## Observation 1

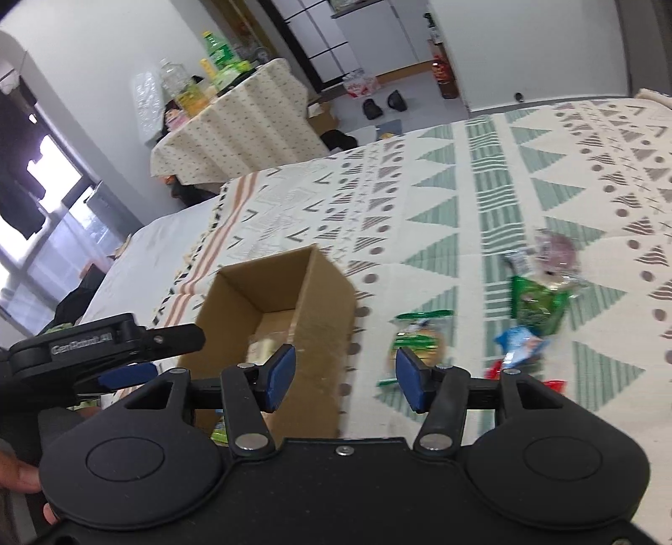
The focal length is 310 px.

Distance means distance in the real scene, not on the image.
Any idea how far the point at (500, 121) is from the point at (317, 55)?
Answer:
~2991 millimetres
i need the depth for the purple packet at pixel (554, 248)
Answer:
~230 millimetres
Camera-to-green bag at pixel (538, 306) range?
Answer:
~213 millimetres
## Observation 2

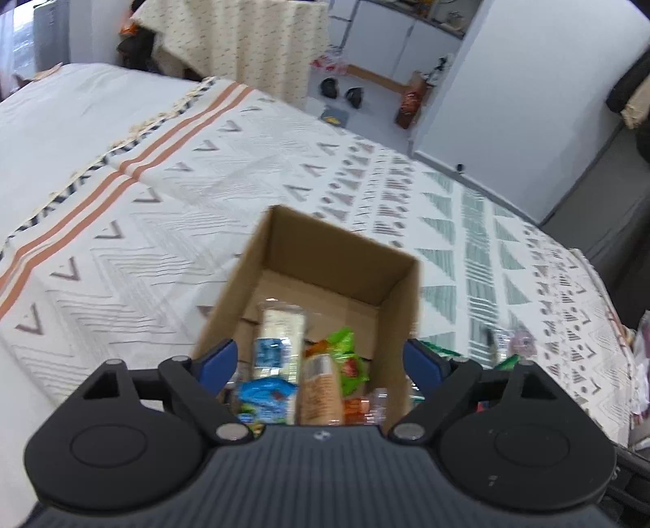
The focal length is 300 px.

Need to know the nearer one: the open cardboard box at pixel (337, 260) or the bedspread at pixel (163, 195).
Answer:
the open cardboard box
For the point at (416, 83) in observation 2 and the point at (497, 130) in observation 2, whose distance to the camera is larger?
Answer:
the point at (416, 83) in observation 2
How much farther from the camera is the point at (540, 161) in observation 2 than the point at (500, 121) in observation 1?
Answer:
748 millimetres
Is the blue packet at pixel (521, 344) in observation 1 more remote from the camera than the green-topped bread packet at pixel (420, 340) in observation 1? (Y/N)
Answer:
N
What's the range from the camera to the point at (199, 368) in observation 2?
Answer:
~98 millimetres
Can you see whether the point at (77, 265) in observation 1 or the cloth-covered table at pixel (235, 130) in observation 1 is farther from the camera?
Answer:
the point at (77, 265) in observation 1
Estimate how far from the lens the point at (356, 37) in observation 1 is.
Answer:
~2040 millimetres
